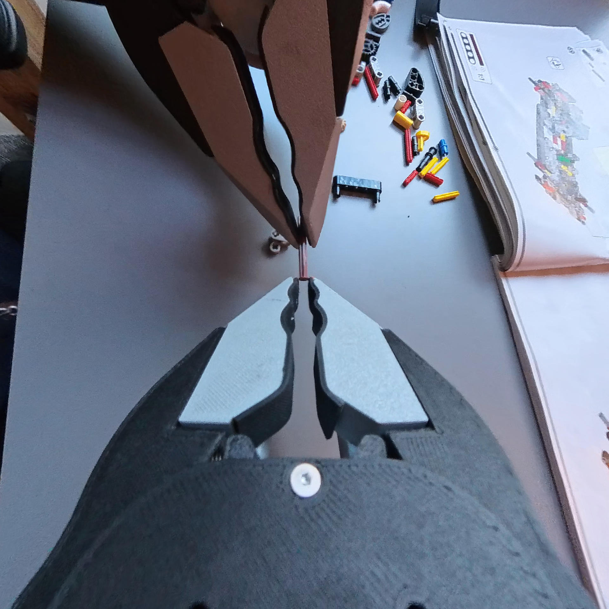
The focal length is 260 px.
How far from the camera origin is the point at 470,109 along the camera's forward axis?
21.8 centimetres

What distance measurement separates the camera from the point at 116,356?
0.156 m

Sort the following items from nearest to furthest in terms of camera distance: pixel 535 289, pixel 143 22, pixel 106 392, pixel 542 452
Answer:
pixel 143 22
pixel 106 392
pixel 542 452
pixel 535 289

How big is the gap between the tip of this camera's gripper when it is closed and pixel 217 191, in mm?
100

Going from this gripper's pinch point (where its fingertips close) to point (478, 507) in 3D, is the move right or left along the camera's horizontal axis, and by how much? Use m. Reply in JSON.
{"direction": "right", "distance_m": 0.032}

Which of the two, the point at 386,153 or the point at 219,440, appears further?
the point at 386,153

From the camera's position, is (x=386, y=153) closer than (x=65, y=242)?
No

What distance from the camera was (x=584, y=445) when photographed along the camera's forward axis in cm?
18.1

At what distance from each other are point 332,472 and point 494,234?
0.241 metres

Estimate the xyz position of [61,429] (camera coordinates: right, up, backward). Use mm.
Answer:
(-137, -71, -144)

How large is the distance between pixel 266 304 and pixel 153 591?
83mm

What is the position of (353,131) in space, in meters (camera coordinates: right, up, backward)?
(0.041, 0.145, -0.215)

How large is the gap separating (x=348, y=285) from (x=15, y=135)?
53.49 inches

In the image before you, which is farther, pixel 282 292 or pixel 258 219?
pixel 258 219

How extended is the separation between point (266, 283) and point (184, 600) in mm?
153

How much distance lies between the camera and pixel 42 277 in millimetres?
159

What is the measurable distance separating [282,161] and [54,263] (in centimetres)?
16.9

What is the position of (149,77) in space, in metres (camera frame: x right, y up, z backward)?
(-0.062, 0.091, -0.102)

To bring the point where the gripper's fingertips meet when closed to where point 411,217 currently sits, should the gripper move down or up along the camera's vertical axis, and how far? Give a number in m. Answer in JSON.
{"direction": "up", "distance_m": 0.056}

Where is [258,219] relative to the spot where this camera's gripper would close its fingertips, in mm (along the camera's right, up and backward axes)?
(-34, 48, -34)

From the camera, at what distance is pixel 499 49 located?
24.9 centimetres

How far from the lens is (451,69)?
0.752 ft

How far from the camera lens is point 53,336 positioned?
153mm

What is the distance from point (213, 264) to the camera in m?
0.176

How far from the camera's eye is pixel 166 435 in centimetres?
6.1

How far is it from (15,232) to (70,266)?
0.611 feet

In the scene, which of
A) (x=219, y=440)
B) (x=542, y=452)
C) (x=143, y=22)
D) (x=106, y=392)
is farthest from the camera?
(x=542, y=452)
